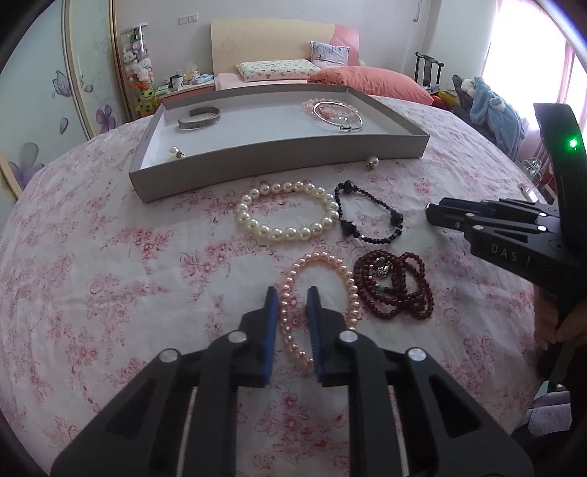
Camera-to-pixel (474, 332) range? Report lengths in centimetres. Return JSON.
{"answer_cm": 11.4}
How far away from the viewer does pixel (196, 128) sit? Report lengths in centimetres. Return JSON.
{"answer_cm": 25.7}
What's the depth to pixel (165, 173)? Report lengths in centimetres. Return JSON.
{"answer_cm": 15.6}
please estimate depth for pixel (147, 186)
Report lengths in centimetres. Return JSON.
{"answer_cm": 15.8}
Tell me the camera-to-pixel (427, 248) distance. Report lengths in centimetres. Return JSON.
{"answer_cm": 15.8}
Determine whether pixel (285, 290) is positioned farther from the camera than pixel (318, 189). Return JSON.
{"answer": false}
